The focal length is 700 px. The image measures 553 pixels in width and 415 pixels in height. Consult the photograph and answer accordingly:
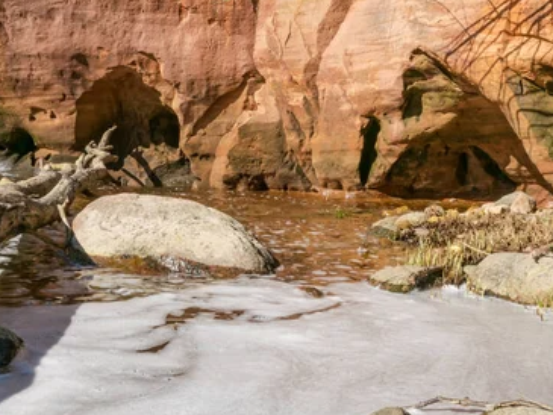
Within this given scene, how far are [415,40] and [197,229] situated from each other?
15.9 feet

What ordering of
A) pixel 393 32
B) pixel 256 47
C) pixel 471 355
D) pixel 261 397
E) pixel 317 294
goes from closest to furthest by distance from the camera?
pixel 261 397
pixel 471 355
pixel 317 294
pixel 393 32
pixel 256 47

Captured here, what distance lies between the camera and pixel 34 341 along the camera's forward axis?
400 cm

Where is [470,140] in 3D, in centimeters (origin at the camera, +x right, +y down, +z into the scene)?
(287, -100, 1061)

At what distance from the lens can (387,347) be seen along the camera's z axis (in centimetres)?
414

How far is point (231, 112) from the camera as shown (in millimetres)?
12614

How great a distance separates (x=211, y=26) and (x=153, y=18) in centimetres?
106

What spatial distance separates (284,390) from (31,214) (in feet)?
11.6

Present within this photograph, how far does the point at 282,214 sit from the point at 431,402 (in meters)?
6.47

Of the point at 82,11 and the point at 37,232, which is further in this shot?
the point at 82,11

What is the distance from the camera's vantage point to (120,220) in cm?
666

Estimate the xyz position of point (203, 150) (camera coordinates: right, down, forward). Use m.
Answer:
(-1.33, -1.04, 12.81)

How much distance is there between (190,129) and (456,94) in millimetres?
5024

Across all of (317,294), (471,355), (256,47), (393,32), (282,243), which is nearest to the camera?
(471,355)

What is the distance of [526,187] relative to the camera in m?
10.5

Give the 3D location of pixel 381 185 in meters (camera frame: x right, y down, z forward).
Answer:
(1.65, -0.35, 11.26)

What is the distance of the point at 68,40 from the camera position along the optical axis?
42.0 feet

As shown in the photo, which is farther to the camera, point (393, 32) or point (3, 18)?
point (3, 18)

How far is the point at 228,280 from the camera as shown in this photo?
18.8ft

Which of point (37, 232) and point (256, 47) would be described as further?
point (256, 47)

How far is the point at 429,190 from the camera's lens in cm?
1162

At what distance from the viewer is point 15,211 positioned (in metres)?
5.68

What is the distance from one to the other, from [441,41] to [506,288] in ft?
15.9
